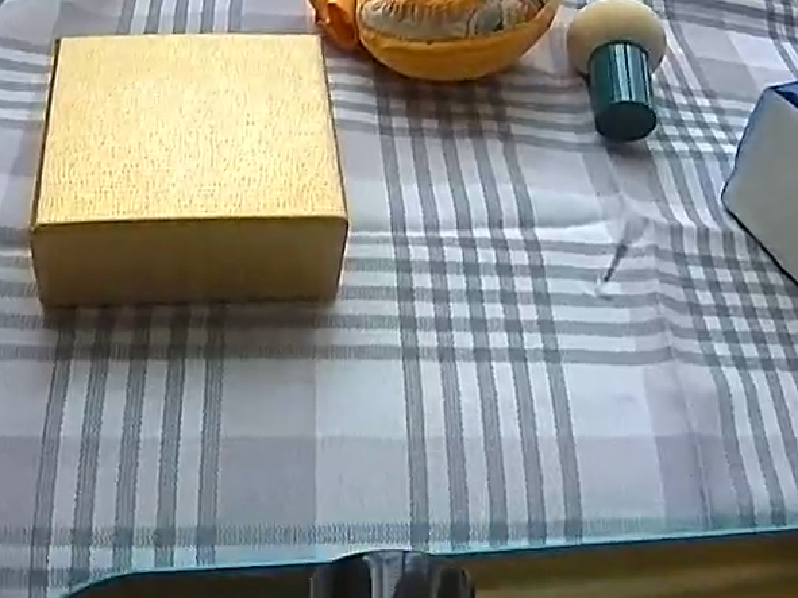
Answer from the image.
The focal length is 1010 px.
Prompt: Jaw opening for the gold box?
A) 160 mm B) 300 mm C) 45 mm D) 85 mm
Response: D

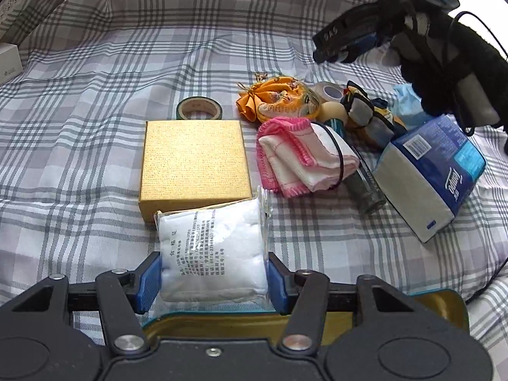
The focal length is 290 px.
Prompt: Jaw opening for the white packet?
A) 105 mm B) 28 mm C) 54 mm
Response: C

